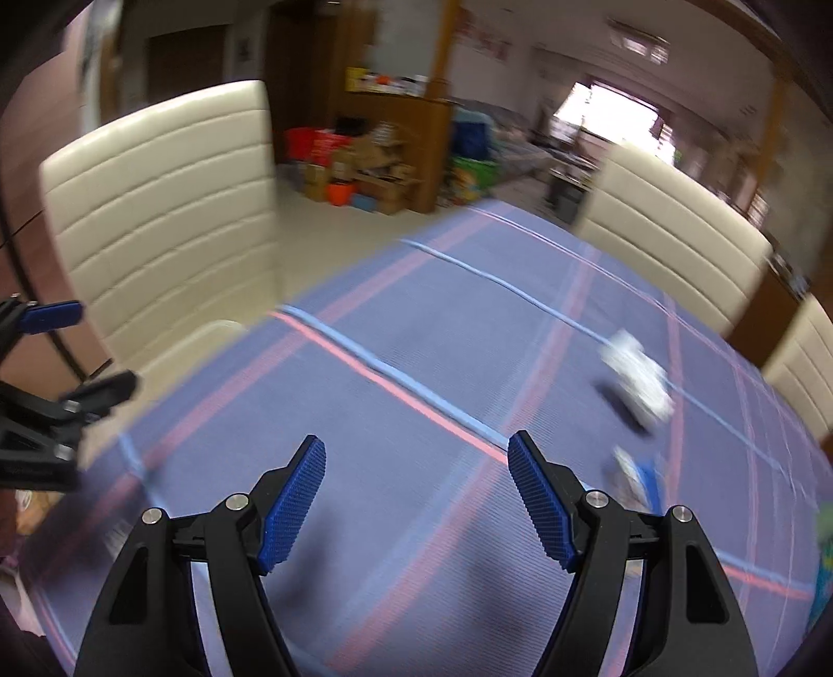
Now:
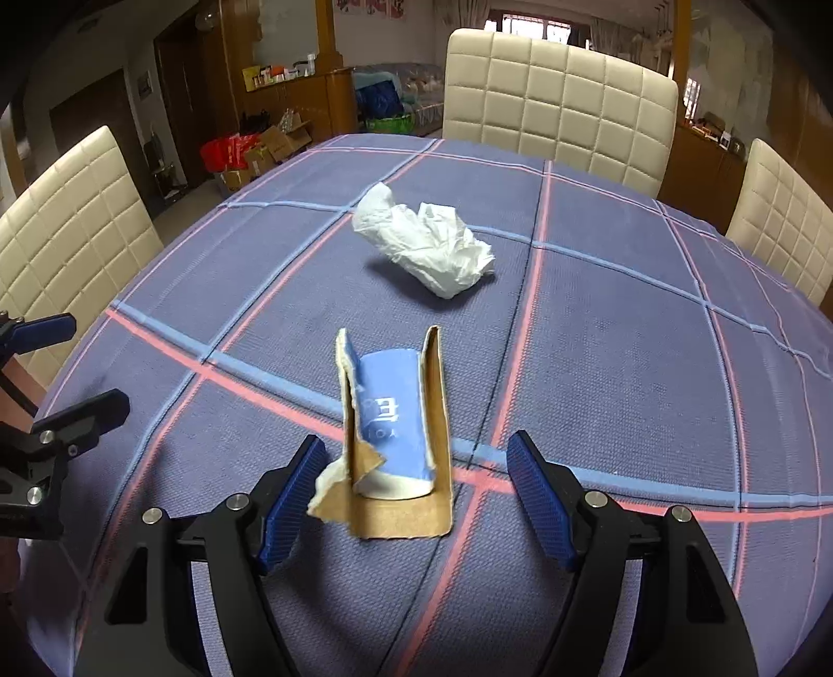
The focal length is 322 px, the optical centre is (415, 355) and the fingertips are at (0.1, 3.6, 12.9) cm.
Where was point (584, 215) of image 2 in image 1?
[695, 363]
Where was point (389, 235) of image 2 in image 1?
[637, 382]
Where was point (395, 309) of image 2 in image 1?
[623, 431]
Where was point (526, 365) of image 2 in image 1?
[678, 481]
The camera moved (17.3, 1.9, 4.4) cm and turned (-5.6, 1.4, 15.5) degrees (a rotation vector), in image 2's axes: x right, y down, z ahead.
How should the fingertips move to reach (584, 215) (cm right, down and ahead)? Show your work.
In image 1: (695, 363)
Lens distortion: too large to triangulate
Estimated depth ≈ 24.9 cm
Right of the camera ≈ 15.8 cm
Down from the camera ≈ -13.0 cm
Offset = (right, down, depth) − fingertips = (15.8, -13.0, 24.9) − (0.1, 3.6, 12.9) = (15.7, -16.6, 12.0) cm
Would closing now pinch that exact spot? no
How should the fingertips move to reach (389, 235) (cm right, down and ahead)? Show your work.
In image 1: (637, 382)
Lens distortion: too large to triangulate
Estimated depth ≈ 16.0 cm
Right of the camera ≈ -1.4 cm
Down from the camera ≈ -6.3 cm
Offset = (right, down, depth) − fingertips = (-1.4, -6.3, 16.0) − (0.1, 3.6, 12.9) = (-1.5, -9.9, 3.1) cm
Would closing now pinch that exact spot? no
